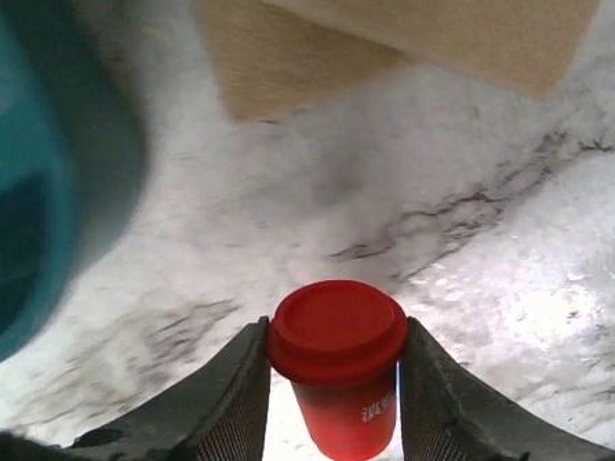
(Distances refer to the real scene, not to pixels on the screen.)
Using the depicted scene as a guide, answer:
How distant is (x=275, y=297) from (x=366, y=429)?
0.07 meters

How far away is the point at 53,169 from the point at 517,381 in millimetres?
159

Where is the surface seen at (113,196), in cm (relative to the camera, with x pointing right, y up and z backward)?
(-5.5, 0.9, -15.8)

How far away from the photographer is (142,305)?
0.661 ft

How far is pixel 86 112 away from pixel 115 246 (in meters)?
0.06

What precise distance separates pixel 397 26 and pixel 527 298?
0.10 metres

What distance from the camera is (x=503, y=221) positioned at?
0.567ft

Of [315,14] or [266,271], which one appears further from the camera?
[266,271]

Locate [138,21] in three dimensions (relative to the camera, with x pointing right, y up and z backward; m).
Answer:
(-0.053, 0.065, -0.178)

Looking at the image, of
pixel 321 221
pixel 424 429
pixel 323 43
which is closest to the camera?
pixel 424 429

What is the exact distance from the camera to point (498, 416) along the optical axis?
3.14 inches

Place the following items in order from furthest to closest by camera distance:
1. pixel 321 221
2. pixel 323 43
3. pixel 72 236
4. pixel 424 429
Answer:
pixel 321 221
pixel 323 43
pixel 72 236
pixel 424 429

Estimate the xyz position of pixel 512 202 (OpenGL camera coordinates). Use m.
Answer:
(0.066, 0.009, -0.171)

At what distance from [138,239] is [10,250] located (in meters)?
0.05

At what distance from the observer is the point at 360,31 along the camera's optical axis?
14.3 cm

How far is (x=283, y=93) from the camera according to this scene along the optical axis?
0.17 m

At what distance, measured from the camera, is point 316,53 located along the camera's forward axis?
0.16m

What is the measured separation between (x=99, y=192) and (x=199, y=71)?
2.25 inches

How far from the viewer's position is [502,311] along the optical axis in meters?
0.18

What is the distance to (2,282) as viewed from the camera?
0.671ft

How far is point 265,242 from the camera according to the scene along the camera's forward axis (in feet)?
0.62

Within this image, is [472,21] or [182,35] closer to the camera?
[472,21]

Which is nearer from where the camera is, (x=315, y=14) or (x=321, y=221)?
(x=315, y=14)
